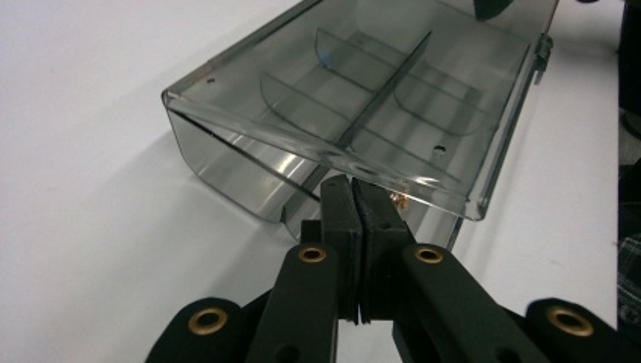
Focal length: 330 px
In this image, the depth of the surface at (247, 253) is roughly 151 mm.
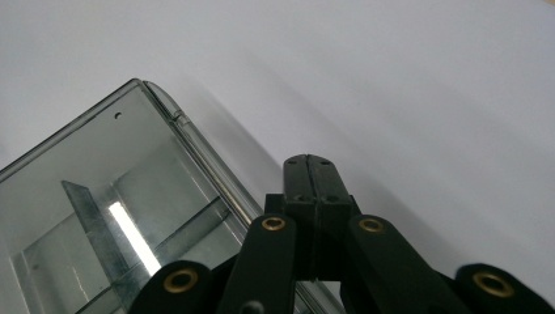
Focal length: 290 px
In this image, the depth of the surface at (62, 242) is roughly 155 mm.
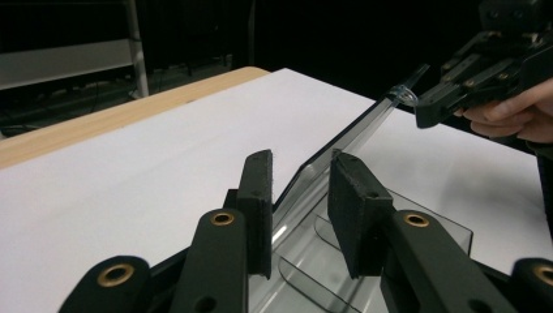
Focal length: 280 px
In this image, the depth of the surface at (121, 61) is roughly 1622 mm.
